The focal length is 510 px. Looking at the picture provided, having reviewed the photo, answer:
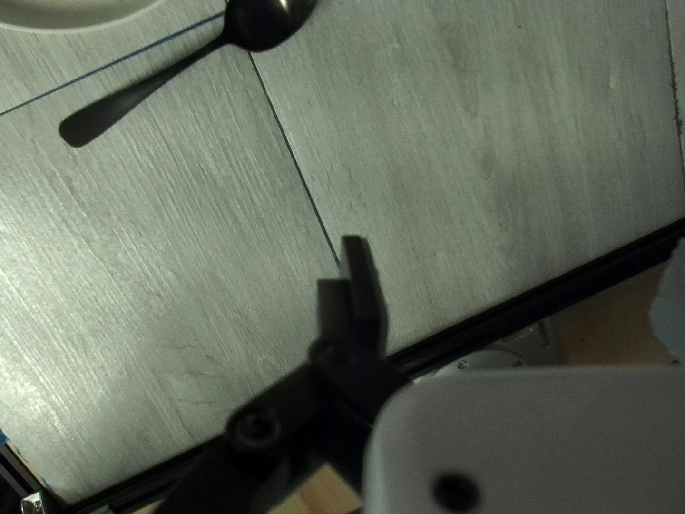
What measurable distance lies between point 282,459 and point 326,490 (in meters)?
0.453

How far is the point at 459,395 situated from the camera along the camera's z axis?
8.1 cm

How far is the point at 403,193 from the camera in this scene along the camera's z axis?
0.410 meters

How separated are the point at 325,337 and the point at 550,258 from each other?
40.1 cm

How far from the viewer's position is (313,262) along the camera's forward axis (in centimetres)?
41.3

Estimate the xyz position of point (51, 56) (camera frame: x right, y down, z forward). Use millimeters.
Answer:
(-188, -129, 316)

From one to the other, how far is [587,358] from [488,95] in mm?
285

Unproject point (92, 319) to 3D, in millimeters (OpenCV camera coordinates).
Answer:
(-194, 48, 384)

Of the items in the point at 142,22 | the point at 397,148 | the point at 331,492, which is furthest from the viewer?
the point at 331,492

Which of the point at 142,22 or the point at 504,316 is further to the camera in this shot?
the point at 504,316

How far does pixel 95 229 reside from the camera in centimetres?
36.0

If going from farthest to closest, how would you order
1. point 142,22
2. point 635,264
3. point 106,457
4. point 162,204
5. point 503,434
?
point 635,264, point 106,457, point 162,204, point 142,22, point 503,434

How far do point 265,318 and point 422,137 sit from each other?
0.191 metres

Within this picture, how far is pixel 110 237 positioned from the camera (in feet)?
1.198

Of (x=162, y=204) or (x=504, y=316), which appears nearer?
(x=162, y=204)

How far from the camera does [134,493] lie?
432 millimetres

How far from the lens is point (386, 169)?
15.75 inches

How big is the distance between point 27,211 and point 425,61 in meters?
0.305

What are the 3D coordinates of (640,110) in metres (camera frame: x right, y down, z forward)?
(0.242, -0.120, 0.436)

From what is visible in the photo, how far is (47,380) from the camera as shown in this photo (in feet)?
1.286

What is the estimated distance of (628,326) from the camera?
0.518m

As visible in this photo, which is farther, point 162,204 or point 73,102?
point 162,204

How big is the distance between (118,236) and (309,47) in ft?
0.637
